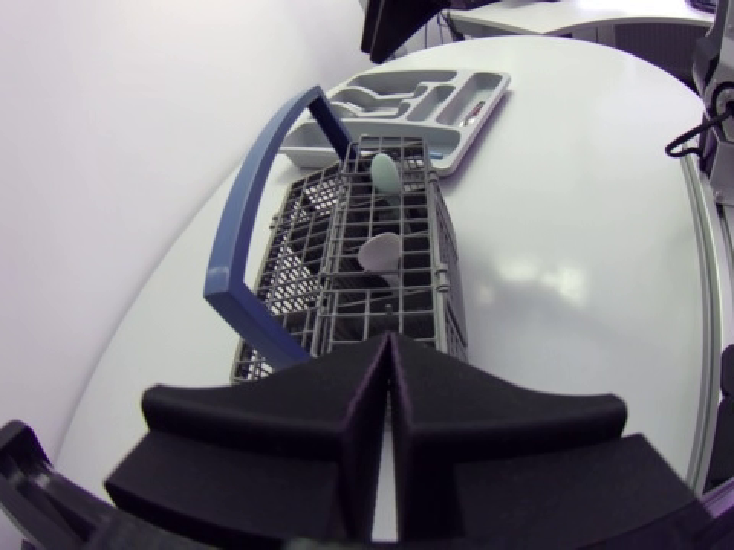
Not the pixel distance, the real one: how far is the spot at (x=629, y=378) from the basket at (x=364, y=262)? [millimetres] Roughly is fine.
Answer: roughly 229 millimetres
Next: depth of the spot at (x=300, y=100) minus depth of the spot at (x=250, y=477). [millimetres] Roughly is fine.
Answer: roughly 186 millimetres
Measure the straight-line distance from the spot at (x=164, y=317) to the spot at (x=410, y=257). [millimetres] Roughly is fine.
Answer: roughly 503 millimetres
